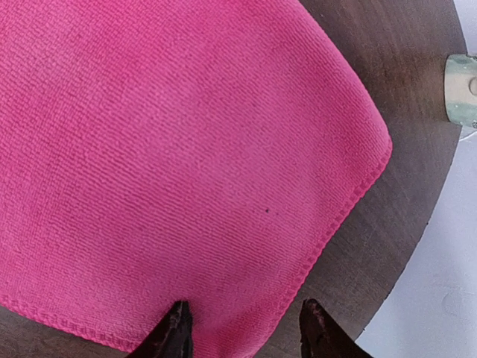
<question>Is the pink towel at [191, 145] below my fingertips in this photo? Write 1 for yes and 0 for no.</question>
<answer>0</answer>
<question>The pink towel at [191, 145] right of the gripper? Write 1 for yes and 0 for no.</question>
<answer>0</answer>
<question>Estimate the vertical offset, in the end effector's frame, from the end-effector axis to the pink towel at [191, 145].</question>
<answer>up by 0.066 m</answer>
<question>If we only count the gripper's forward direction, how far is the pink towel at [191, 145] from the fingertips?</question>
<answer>0.010 m</answer>
